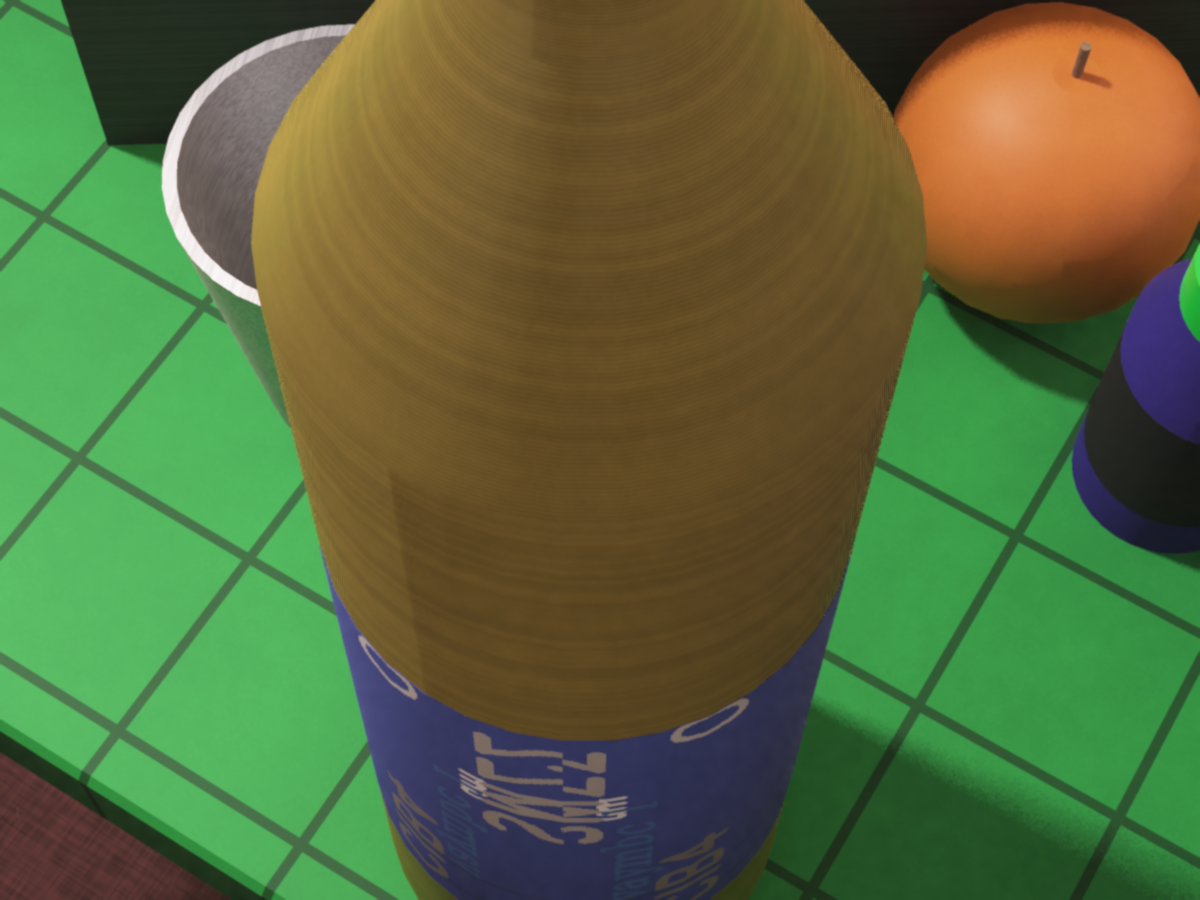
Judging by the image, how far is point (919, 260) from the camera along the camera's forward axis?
0.916 feet

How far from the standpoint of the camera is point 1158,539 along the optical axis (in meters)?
0.513

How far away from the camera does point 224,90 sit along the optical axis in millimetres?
476

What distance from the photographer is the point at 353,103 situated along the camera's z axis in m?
0.255

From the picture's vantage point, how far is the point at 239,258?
0.507m

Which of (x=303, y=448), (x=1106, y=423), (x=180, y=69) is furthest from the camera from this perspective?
(x=180, y=69)

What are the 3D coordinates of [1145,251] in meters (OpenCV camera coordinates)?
(0.126, -0.046, 0.502)

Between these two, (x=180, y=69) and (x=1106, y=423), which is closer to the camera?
(x=1106, y=423)

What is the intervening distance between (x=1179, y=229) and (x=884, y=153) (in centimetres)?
25.3

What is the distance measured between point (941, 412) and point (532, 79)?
1.047 ft

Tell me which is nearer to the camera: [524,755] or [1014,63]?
[524,755]

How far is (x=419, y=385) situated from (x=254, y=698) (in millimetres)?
256

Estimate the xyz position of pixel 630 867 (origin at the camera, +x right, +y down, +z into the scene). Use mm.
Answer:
(6, 76, 394)

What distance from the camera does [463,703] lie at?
329 mm

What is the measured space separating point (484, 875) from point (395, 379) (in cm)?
17.4

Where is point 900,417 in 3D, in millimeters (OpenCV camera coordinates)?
(74, -8, 535)

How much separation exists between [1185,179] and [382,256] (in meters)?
0.296

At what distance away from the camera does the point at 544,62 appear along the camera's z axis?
23.0 cm

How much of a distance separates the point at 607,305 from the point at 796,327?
0.084 ft

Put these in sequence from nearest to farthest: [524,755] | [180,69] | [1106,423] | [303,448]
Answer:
[303,448], [524,755], [1106,423], [180,69]

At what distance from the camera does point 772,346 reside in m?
0.257

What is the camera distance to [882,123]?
0.911 ft
